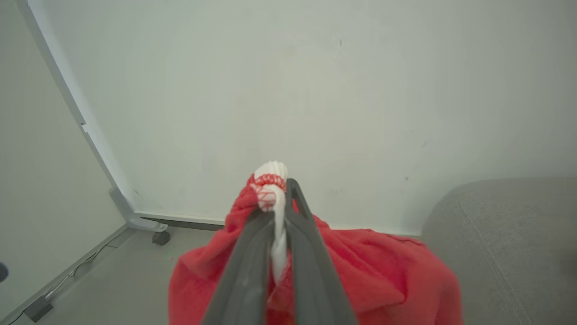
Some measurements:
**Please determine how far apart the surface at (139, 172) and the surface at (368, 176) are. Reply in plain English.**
Taking depth into account, the surface at (139, 172) and the surface at (368, 176) are 85.3 cm apart.

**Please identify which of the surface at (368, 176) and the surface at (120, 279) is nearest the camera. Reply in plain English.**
The surface at (368, 176) and the surface at (120, 279) differ in depth, and the closer of them is the surface at (368, 176).

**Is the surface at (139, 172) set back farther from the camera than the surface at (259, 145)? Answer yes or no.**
Yes.

